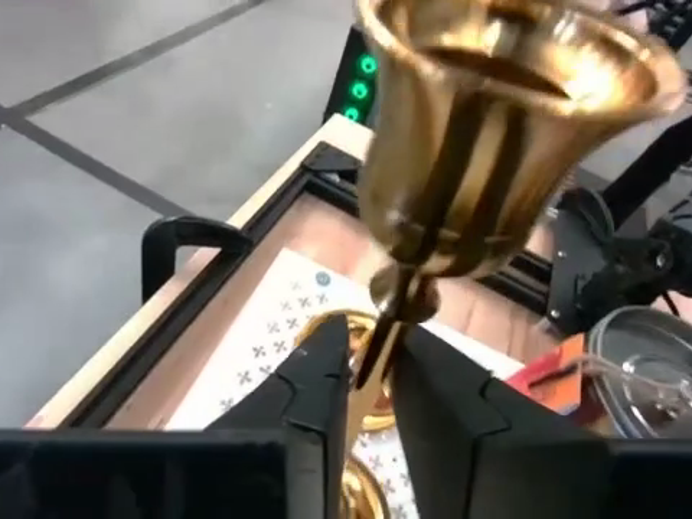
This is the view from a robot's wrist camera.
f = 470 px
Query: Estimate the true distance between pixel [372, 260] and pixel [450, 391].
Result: 449 millimeters
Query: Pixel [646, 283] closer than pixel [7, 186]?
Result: yes
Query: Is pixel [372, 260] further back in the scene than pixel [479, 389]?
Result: yes
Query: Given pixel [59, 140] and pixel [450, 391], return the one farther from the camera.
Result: pixel [59, 140]
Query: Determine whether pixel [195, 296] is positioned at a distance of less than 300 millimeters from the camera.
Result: no
